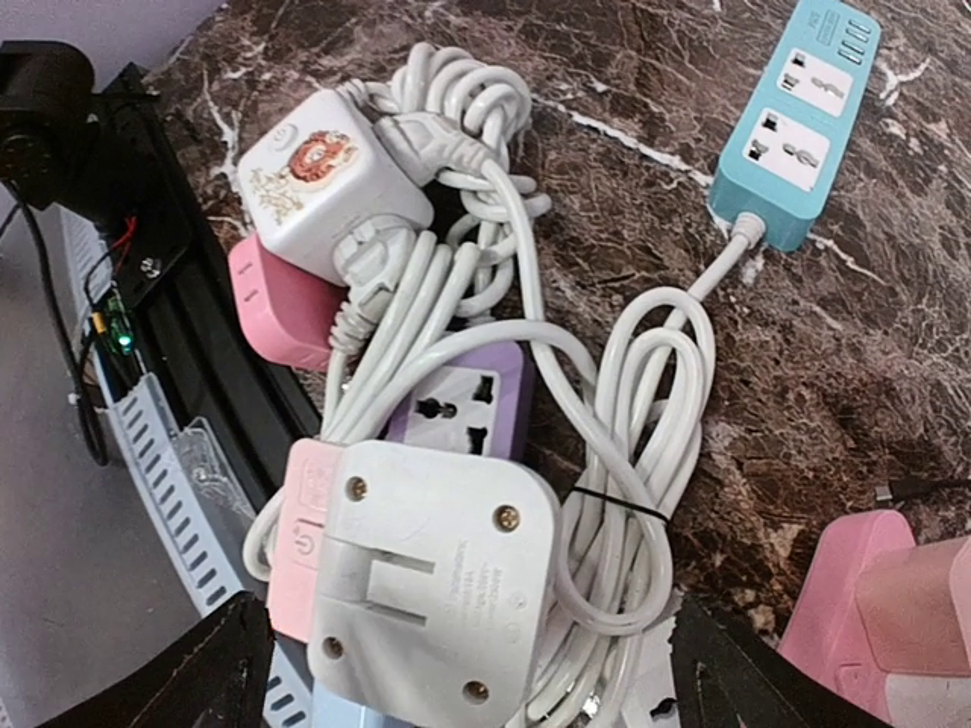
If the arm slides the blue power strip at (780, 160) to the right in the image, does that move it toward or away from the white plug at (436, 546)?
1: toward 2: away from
2
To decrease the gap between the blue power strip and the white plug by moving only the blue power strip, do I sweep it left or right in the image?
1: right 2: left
2
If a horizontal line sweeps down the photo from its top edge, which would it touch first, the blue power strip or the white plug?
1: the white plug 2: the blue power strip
2
